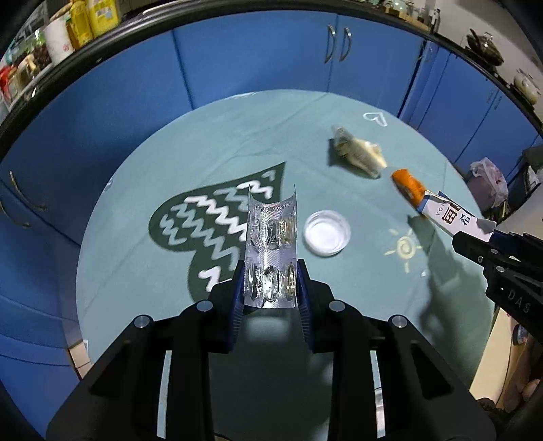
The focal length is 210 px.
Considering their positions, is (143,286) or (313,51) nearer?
(143,286)

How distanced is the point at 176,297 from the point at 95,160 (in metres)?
0.286

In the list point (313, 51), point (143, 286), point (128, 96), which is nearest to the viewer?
point (143, 286)

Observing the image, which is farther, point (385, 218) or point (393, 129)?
point (393, 129)

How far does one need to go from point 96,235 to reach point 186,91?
0.265 m

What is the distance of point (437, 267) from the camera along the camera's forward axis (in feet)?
0.539

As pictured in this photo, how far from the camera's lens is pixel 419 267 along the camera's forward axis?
167 mm

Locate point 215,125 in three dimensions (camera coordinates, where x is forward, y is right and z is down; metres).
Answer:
(0.280, -0.081, -0.137)

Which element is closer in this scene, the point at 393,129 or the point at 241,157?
the point at 241,157

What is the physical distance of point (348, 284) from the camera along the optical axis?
0.540 feet

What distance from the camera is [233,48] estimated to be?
0.884ft

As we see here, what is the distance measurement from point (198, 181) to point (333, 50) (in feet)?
1.566

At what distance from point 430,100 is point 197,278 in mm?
1634

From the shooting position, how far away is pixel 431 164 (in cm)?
23.9

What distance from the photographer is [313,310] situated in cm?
7.7

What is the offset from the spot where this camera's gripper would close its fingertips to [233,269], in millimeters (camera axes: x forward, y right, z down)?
(44, -32, 9)

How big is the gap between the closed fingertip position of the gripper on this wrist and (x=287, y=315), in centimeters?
5.1

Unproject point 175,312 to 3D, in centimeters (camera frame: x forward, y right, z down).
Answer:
(15.5, -8.2, 8.1)

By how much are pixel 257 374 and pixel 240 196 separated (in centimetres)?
16.8

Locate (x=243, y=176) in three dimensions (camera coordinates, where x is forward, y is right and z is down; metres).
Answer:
(0.226, -0.029, -0.046)

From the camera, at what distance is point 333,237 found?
182 millimetres

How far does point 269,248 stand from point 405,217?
0.167 metres

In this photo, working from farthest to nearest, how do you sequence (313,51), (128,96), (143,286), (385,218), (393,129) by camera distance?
1. (313,51)
2. (393,129)
3. (128,96)
4. (385,218)
5. (143,286)

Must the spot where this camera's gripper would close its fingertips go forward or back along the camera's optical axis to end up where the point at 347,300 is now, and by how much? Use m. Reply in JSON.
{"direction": "forward", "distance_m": 0.027}

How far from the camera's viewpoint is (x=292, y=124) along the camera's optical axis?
0.897 feet

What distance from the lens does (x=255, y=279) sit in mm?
108

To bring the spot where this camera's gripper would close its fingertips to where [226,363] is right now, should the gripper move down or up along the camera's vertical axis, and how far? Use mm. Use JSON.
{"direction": "down", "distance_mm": 80}
